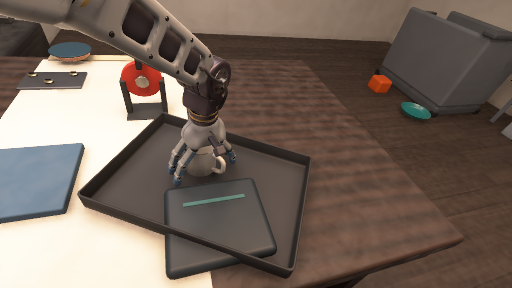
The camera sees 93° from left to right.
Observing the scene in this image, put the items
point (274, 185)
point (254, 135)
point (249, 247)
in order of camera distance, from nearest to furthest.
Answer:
point (249, 247) < point (274, 185) < point (254, 135)

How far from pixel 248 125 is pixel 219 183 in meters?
0.28

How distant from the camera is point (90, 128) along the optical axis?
0.69 m

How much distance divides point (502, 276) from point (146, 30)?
2.07 meters

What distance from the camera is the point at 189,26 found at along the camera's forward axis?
130.84 inches

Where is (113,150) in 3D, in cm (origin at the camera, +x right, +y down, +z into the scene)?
(-37.9, 1.7, 64.6)

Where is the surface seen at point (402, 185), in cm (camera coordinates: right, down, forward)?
(42.5, 12.0, 70.5)

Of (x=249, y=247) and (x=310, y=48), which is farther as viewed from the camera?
(x=310, y=48)

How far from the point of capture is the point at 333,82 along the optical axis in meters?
2.88

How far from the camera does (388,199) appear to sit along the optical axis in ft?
2.16

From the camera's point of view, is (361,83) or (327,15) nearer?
(361,83)

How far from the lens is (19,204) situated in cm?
48.3

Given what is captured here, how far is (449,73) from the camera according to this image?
2.39m

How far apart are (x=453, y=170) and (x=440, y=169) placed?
119 mm

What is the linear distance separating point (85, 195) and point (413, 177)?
2.08 metres

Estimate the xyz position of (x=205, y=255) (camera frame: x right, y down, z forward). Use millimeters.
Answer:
(-96, 211, 460)

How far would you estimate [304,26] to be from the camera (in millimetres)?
3785

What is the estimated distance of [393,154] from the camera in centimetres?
204.2

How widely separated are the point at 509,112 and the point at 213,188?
3.94 metres

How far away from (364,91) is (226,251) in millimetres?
2824

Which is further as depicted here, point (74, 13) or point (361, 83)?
point (361, 83)

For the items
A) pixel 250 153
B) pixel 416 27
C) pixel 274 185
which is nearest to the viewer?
pixel 274 185

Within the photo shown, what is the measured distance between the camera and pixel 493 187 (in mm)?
1916
